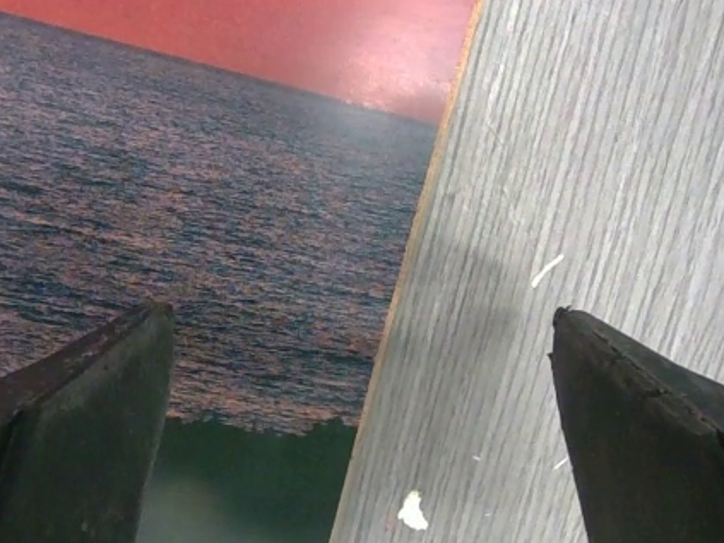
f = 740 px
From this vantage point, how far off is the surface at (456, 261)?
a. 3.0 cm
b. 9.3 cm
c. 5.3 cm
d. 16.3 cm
d.
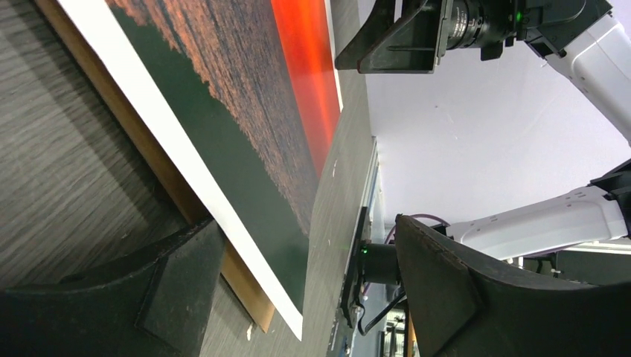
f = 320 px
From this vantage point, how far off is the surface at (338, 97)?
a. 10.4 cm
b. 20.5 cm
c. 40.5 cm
c.
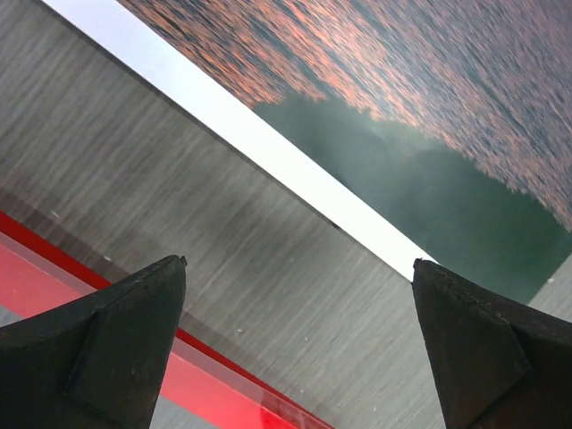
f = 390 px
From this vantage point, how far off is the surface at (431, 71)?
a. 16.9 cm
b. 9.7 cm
a.
